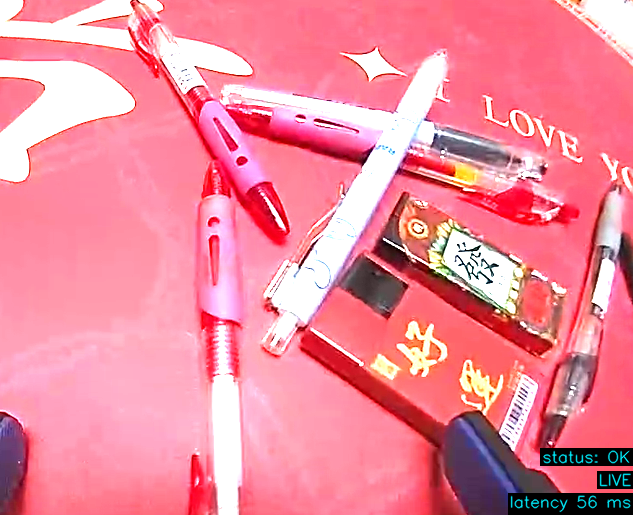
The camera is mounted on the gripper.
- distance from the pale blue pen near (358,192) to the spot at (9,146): 119mm
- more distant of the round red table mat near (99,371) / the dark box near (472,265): the dark box
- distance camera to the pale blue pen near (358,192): 148mm
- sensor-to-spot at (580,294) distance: 170mm
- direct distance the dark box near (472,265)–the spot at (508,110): 114mm
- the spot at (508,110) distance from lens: 223mm
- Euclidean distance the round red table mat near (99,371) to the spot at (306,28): 181mm
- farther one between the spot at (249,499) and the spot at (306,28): the spot at (306,28)
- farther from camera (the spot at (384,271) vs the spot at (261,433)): the spot at (384,271)
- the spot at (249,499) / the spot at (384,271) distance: 70mm
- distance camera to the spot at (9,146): 146mm
